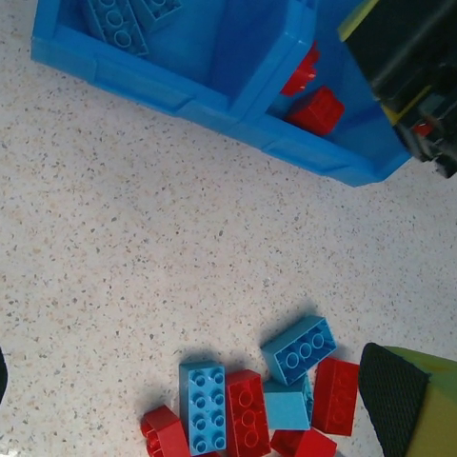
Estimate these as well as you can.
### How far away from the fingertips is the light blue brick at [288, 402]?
roughly 25.1 cm

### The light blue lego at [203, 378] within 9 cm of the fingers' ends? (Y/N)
N

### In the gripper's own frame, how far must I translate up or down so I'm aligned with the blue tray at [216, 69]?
up: 5.1 cm

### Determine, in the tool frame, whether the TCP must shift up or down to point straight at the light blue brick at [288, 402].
down

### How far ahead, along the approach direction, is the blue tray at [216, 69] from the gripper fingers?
roughly 27.4 cm

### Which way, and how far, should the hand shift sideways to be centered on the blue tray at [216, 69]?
right: 2.7 cm

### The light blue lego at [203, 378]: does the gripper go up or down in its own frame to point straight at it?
down

